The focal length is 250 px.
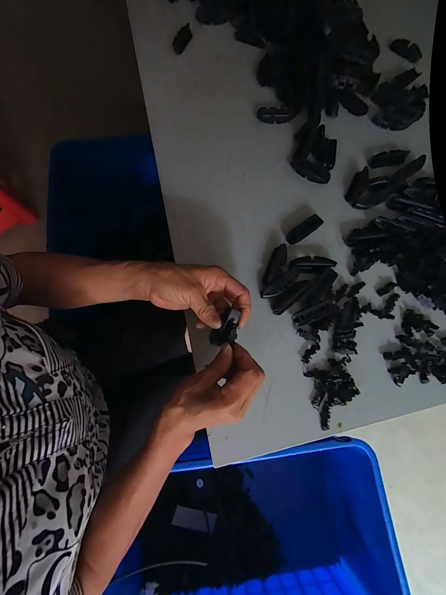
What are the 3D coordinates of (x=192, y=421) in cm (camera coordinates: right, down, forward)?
(-3.2, 12.7, 25.9)

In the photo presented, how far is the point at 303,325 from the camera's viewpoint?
0.364 metres

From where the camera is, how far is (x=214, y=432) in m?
0.329

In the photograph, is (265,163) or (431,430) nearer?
(265,163)

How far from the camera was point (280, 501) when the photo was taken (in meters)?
0.794

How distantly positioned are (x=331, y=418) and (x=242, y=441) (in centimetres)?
12.2

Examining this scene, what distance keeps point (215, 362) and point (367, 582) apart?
834 millimetres

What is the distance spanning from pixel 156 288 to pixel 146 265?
0.030 m

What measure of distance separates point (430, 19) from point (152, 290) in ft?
3.465

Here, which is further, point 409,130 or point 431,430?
point 431,430

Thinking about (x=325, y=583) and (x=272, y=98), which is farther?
(x=325, y=583)

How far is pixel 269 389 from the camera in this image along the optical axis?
34.7cm

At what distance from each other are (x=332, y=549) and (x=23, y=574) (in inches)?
35.21

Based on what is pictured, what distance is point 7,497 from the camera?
177 mm

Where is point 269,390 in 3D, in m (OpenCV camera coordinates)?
(0.063, 0.128, 0.346)

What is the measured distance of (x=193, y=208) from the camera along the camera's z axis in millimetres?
425

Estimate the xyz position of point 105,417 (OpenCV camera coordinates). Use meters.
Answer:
(-0.180, 0.184, 0.388)

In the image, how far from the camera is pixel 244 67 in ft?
1.710

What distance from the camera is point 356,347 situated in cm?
36.9

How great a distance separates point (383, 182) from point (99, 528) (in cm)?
63.2

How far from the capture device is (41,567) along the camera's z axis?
0.584ft

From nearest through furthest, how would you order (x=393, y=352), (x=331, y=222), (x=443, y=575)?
(x=393, y=352) → (x=331, y=222) → (x=443, y=575)

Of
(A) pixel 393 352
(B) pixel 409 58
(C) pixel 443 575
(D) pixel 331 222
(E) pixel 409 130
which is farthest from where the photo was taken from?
(C) pixel 443 575
